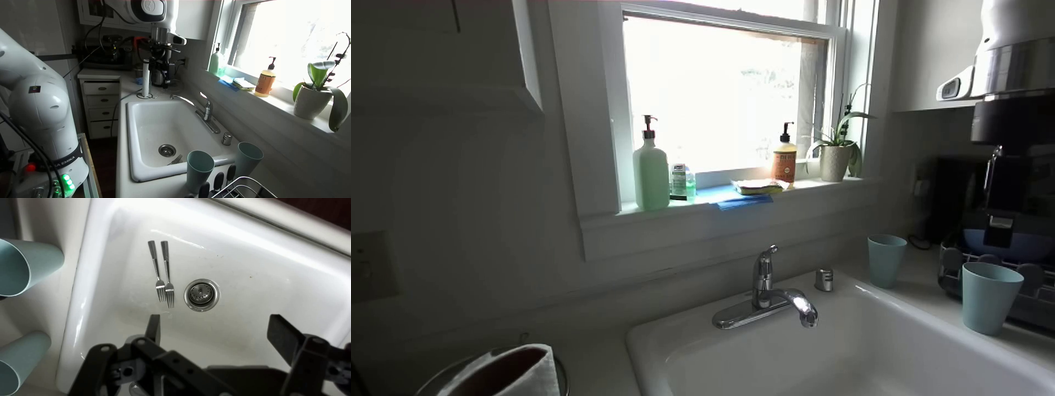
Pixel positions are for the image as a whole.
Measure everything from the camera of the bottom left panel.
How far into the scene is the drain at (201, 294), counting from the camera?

about 65.7 cm

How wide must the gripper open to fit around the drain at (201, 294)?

about 11.2 cm

